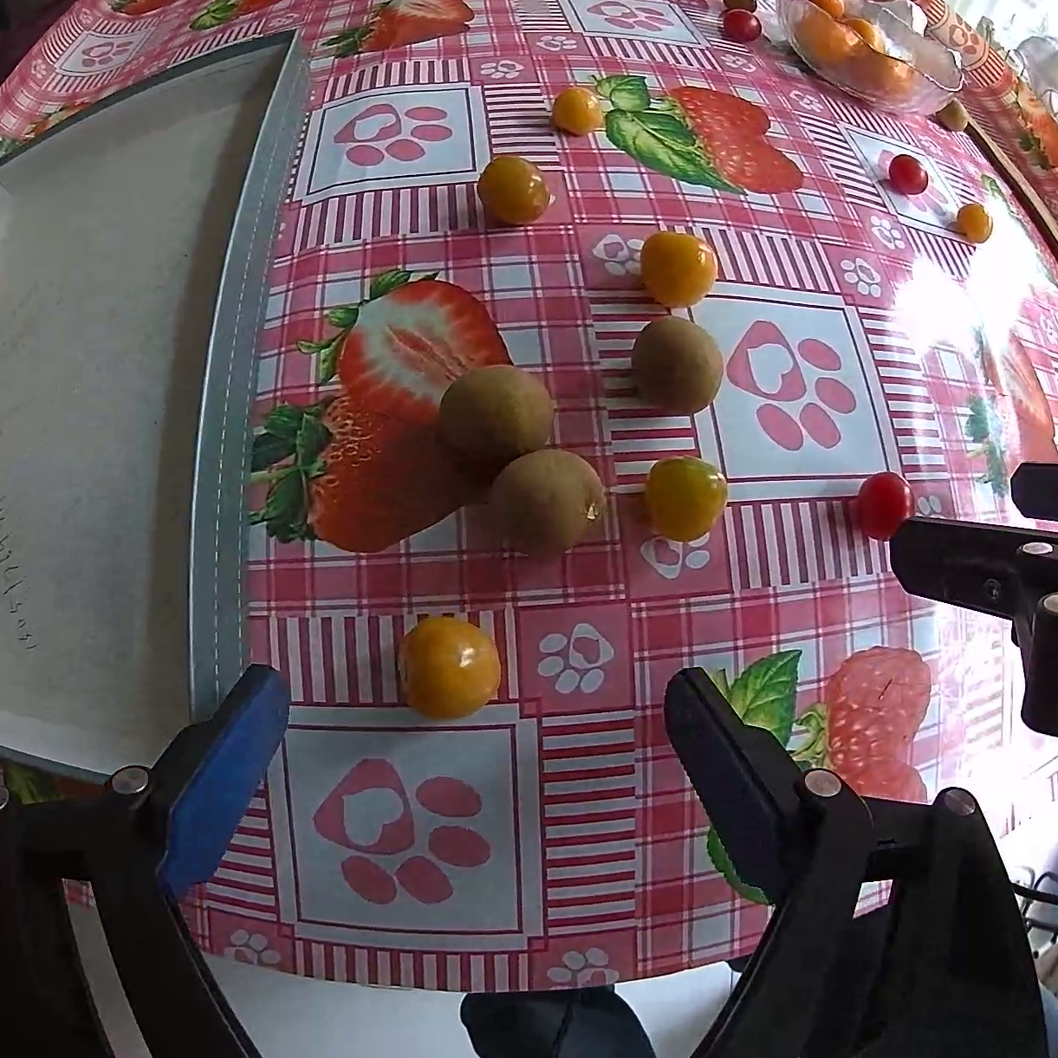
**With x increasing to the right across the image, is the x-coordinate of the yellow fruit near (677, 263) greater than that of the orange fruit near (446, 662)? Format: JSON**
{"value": "yes"}

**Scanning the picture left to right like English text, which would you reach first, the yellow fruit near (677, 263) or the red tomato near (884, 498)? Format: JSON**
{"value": "the yellow fruit"}

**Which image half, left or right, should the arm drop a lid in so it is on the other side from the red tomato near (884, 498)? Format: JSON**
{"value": "left"}

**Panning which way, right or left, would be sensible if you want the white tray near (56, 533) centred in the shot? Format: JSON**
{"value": "left"}

